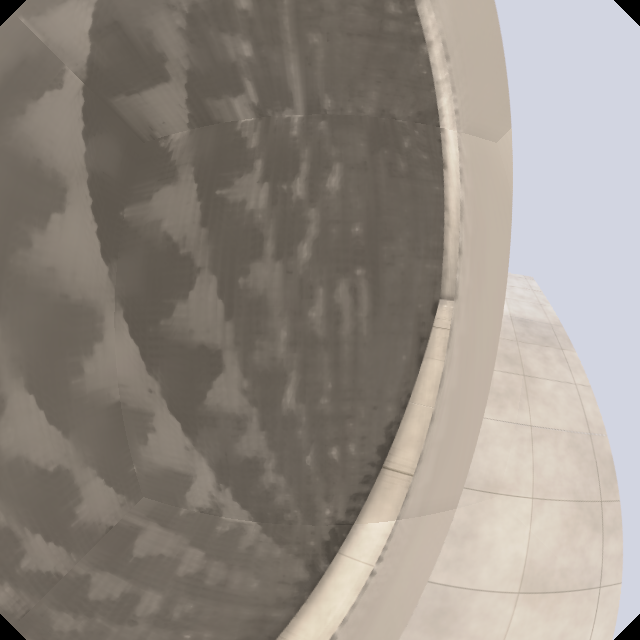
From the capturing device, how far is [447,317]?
1437 mm

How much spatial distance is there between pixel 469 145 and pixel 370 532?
0.760 metres

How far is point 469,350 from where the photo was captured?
0.118 feet

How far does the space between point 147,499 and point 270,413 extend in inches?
3.78

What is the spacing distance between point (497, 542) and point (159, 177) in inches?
34.53

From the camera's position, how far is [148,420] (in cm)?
8.7

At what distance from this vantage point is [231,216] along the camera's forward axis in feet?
0.366

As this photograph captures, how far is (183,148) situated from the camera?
8.0cm

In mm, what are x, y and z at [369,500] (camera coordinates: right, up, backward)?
(138, -503, -600)

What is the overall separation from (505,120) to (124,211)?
0.101 m

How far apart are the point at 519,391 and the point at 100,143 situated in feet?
4.094

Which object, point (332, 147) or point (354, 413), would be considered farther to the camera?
point (354, 413)

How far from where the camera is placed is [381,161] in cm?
28.0

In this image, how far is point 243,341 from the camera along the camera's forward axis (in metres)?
0.133

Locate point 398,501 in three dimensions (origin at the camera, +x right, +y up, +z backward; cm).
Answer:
(21.8, -50.3, -58.2)

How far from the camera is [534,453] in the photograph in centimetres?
58.3

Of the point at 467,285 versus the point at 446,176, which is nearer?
the point at 467,285

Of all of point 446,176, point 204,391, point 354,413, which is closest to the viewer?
point 204,391

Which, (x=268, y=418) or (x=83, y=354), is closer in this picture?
(x=83, y=354)

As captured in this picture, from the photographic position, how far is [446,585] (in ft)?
1.092

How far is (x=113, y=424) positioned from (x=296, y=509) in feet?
0.734

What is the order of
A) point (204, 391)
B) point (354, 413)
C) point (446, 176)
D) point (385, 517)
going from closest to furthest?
point (204, 391) → point (354, 413) → point (385, 517) → point (446, 176)

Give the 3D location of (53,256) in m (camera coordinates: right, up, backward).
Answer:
(-0.081, 0.019, -0.048)
